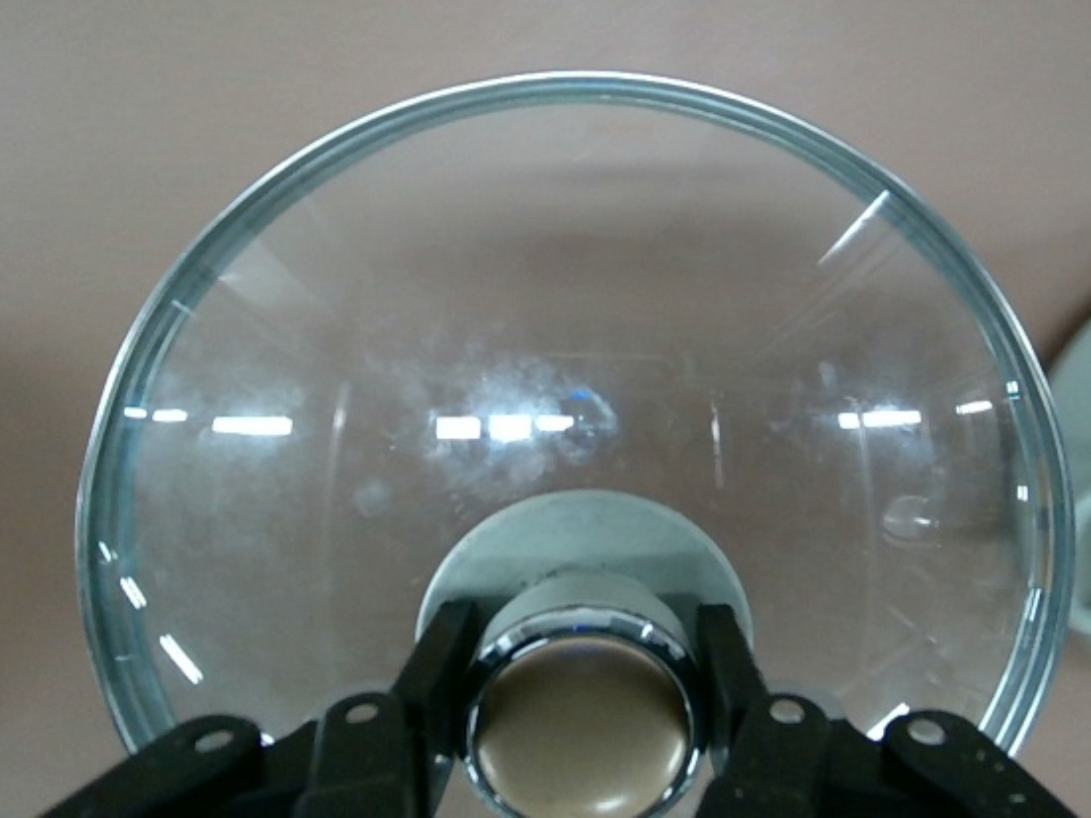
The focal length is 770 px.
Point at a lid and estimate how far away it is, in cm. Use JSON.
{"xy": [516, 289], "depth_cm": 31.5}
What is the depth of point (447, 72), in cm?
35.7
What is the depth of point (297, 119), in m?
0.364
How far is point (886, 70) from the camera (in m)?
0.353
